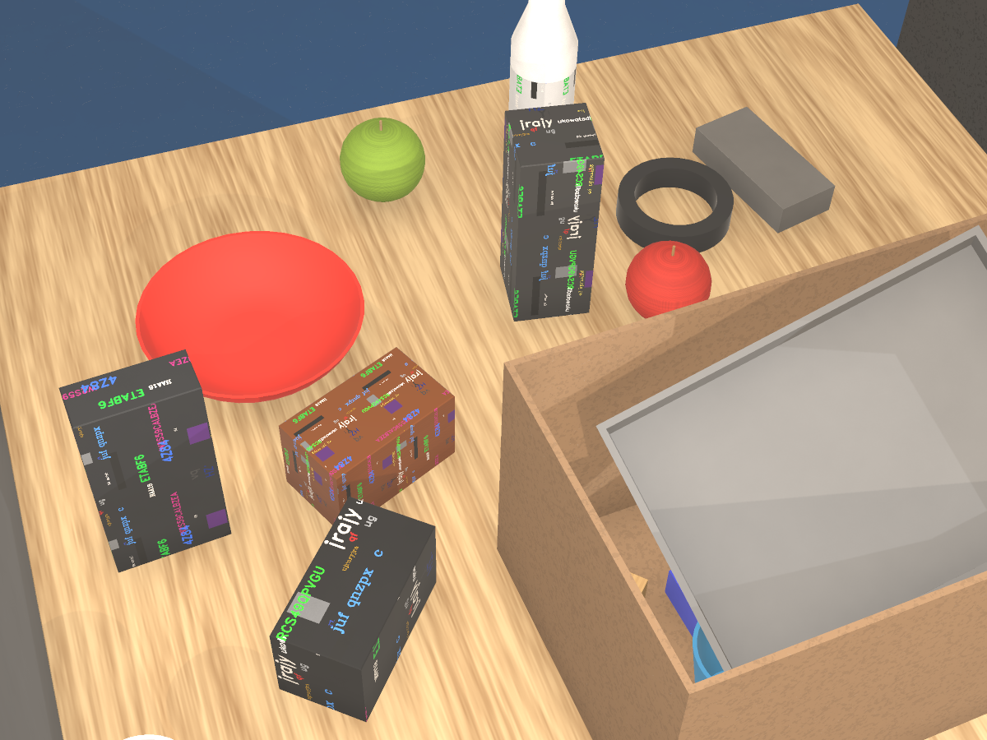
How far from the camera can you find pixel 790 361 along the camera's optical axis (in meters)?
1.005

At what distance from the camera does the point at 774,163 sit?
4.553ft

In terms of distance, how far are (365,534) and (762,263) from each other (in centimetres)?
49.1

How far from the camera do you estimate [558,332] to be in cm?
128.7

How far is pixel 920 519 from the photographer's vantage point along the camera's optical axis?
38.17 inches

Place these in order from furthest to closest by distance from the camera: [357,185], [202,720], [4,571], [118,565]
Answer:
[357,185]
[118,565]
[202,720]
[4,571]

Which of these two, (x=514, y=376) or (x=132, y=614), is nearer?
(x=514, y=376)

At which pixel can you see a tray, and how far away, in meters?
[824,460], 0.988 meters

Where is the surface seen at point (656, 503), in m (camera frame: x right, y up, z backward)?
(0.110, -0.090, -1.003)

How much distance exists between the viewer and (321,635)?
39.53 inches

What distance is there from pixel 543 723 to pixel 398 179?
529 mm

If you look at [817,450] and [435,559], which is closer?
[817,450]

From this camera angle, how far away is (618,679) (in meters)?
0.939

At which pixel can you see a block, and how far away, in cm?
(763, 169), 138.2 cm

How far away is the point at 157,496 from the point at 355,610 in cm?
17.5

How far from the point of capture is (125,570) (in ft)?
3.679

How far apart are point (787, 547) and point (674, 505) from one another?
79 mm

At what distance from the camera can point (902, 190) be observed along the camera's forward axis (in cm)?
141.3

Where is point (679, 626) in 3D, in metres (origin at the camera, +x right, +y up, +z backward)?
(0.137, -0.189, -1.097)
